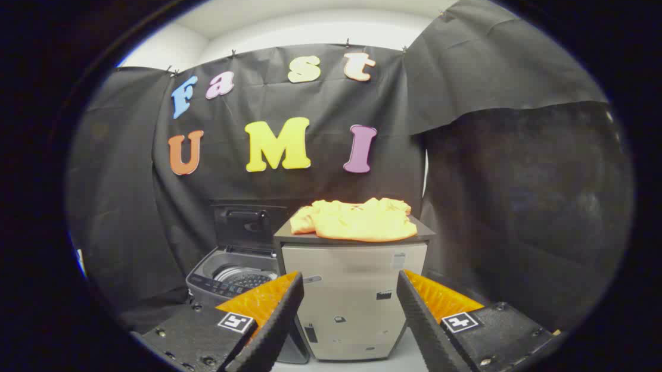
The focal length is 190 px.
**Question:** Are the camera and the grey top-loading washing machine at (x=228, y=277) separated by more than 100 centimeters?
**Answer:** no

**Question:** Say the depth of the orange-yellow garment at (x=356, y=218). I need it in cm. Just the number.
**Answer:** 46.4

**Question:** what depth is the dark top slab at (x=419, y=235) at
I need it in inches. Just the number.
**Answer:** 14.9

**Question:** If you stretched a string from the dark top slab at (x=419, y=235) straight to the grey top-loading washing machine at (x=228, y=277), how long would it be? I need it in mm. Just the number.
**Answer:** 718

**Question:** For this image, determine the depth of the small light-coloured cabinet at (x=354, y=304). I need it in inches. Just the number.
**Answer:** 15.0

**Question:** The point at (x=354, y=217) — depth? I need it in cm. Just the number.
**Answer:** 47.3

